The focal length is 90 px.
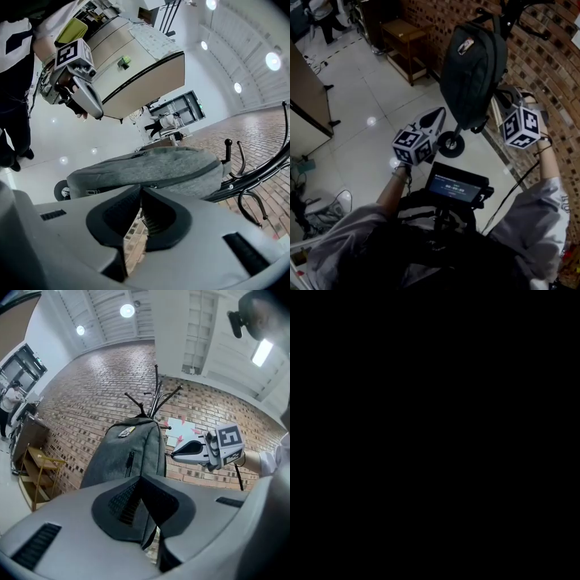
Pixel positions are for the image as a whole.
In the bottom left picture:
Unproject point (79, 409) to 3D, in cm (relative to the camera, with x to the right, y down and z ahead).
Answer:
(-96.3, -38.5, 103.2)

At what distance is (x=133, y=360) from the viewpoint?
1.44 meters

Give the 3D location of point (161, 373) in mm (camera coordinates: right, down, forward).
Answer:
(266, -970, 1160)

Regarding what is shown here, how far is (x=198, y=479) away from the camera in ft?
2.12

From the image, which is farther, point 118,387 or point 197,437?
point 118,387

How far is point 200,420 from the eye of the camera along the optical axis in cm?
84.8

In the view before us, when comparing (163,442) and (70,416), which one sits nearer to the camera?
(163,442)

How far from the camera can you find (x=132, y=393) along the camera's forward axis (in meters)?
1.06

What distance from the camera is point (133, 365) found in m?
1.34

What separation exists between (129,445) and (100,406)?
3.402ft

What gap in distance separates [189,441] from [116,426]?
0.876 feet

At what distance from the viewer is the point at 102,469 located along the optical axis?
7.99 inches

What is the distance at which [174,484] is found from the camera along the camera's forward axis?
7.7cm

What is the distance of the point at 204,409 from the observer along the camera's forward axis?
89.4 centimetres

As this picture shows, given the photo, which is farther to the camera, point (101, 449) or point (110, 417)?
point (110, 417)

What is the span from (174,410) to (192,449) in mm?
749

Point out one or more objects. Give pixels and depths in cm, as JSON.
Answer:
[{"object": "bag", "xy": [126, 454], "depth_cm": 21.9}]

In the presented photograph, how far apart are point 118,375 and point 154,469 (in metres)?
1.60
